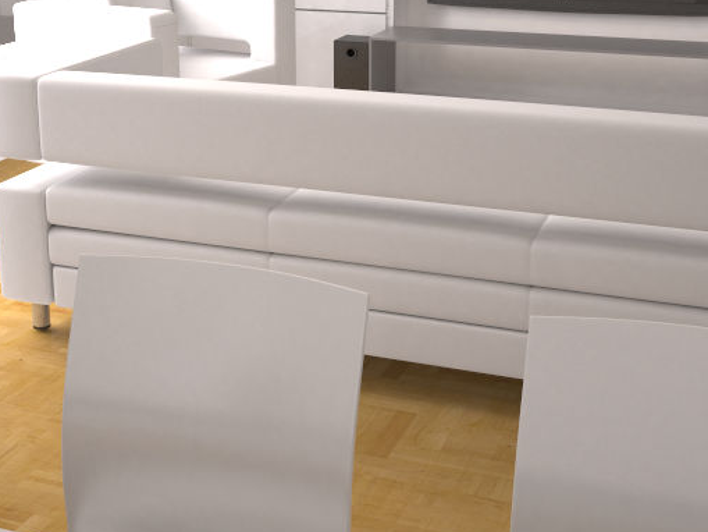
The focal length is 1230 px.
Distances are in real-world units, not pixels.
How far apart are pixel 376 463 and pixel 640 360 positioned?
1.62 metres

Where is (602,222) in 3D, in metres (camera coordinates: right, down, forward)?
(0.67, -0.12, 3.37)

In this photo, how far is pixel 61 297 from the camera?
12.6 ft

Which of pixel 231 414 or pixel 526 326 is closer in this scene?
pixel 231 414

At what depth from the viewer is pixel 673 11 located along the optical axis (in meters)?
6.82

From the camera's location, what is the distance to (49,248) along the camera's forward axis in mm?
3787

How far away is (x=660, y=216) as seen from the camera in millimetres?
3097

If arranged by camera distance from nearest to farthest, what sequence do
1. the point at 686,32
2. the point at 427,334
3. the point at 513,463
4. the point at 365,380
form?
the point at 513,463 < the point at 427,334 < the point at 365,380 < the point at 686,32

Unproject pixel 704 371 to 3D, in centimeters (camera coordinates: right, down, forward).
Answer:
(45, 13, 164)

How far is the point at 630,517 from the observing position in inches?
65.6

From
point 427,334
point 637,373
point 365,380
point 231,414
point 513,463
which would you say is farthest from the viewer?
point 365,380

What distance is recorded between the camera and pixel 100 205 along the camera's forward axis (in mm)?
3670

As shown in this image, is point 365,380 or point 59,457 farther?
point 365,380

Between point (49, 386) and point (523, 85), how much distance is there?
440 cm

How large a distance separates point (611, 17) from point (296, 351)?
222 inches

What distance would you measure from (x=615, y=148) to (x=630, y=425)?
1529mm

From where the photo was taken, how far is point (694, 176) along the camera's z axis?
9.95ft

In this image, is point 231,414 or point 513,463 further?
point 513,463

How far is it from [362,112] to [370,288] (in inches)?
19.8

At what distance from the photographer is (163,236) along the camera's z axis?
3.63 metres

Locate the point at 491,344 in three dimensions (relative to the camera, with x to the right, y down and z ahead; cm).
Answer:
(37, 21, 338)

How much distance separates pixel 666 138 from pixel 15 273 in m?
2.03

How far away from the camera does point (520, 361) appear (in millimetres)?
3361
